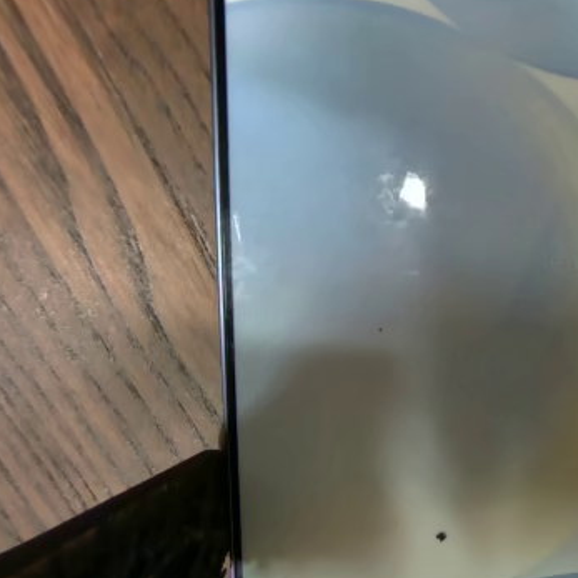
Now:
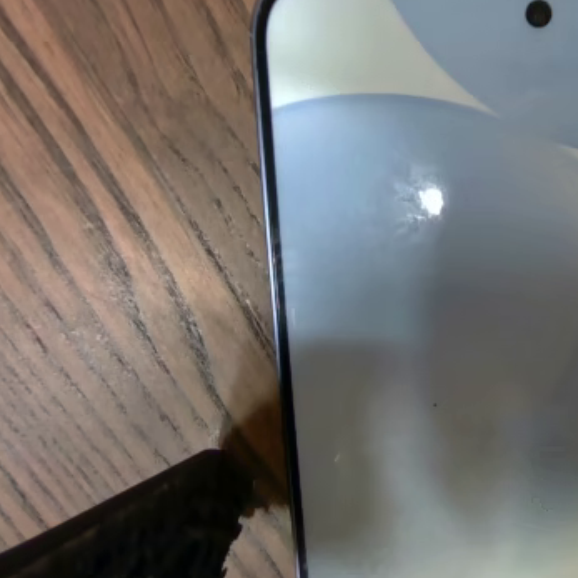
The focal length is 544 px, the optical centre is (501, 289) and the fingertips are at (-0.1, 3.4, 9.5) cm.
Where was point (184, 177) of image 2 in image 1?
[131, 79]
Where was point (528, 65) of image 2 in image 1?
out of view
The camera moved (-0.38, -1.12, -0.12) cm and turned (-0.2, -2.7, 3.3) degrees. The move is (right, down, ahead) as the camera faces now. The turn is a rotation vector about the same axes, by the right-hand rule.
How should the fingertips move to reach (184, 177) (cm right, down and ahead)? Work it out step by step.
Match in image 1: (131, 79)
Lens distortion: small
Without the rotation = (131, 79) rotated by (0.2, 2.7, -3.3) degrees = (156, 104)
Disparity in y = 104 − 177 = -73 px
Pixels from centre = 104 − 289 = -185 px
Depth = (focal length × move down − pixels from centre × move ahead) ÷ disparity = (544 × (-1.12) − (-185) × (-0.12)) ÷ (-73) = (-609.28 − 22.2) ÷ (-73) = -631.48 ÷ (-73) = 8.7 cm
Right of the camera = (x − centre x) × depth ÷ focal length = (184 − 501) × 8.7 ÷ 544 = -5.1 cm
Down from the camera = (y − centre y) × depth ÷ focal length = (177 − 289) × 8.7 ÷ 544 = -1.8 cm
From the fingertips = (right, down, depth) − fingertips = (-5.1, -1.8, 8.7) − (-0.1, 3.4, 9.5) = (-5.0, -5.2, -0.8) cm
Would the fingertips close on that exact spot? no
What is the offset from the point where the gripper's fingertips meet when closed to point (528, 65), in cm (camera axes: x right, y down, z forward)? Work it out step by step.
Match in image 1: out of view, so can't triangulate
Depth ≈ 7.6 cm
Right of the camera = (x − centre x) × depth ÷ focal length = (528 − 501) × 7.6 ÷ 544 = 0.4 cm
Down from the camera = (y − centre y) × depth ÷ focal length = (65 − 289) × 7.6 ÷ 544 = -3.1 cm
From the fingertips = (right, down, depth) − fingertips = (0.4, -3.1, 7.6) − (-0.1, 3.4, 9.5) = (0.5, -6.5, -1.9) cm
Would the fingertips close on that exact spot? no
